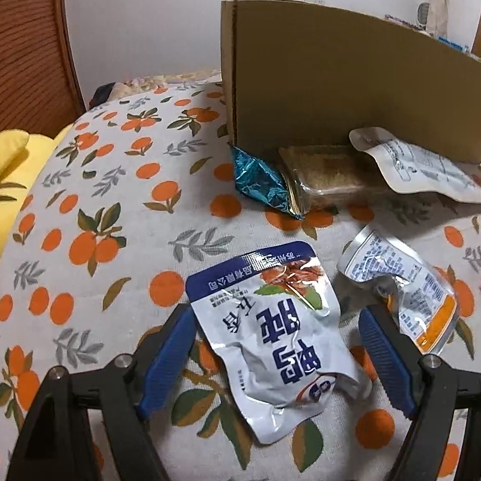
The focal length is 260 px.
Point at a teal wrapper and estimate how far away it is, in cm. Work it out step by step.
Position in the image: (258, 181)
Endpoints: (258, 200), (273, 167)
Size in the image = sqrt((273 - 258)^2 + (200 - 167)^2) = 36 px
Real size: about 2.3 cm
Depth = focal length * real size / size in the image = 260 * 2.3 / 36 = 16.6 cm
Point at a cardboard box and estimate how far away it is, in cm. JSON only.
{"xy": [310, 73], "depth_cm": 13.7}
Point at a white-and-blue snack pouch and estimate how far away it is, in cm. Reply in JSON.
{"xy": [265, 306], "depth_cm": 10.9}
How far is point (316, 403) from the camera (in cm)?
9.4
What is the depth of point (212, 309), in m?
0.113
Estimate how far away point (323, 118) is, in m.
0.169
